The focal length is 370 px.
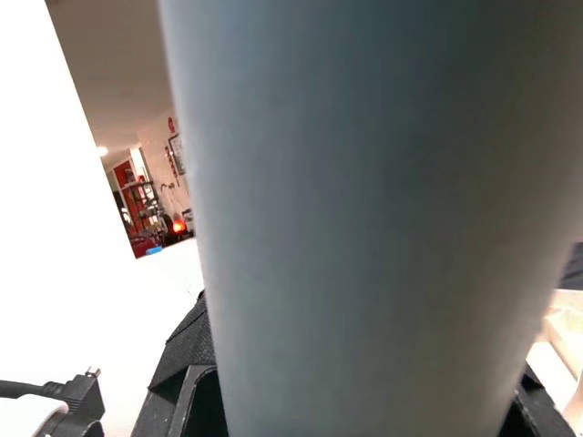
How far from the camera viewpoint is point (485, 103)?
4.7cm

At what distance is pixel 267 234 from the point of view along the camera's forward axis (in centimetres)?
5.1

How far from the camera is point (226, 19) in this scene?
4.5cm

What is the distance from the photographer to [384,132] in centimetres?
4.8

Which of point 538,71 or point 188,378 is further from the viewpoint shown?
point 188,378

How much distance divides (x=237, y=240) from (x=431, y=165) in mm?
29

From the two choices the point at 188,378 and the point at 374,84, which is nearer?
the point at 374,84

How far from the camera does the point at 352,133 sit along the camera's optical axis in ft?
0.157

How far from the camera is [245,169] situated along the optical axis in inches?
1.98

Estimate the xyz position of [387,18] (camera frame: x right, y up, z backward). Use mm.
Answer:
(11, 22, -42)

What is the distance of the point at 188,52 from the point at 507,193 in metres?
0.048

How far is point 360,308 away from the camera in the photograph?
0.165ft

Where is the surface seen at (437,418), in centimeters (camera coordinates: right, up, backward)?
(2.4, -3.3, -6.0)

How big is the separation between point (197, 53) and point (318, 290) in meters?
0.037

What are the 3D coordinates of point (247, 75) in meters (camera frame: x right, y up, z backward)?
(-0.006, 0.019, -0.051)

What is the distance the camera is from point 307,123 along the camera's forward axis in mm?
49

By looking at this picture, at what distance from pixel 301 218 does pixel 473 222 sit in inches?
0.92

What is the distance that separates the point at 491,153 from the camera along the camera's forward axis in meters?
0.050

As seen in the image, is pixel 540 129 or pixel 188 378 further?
pixel 188 378
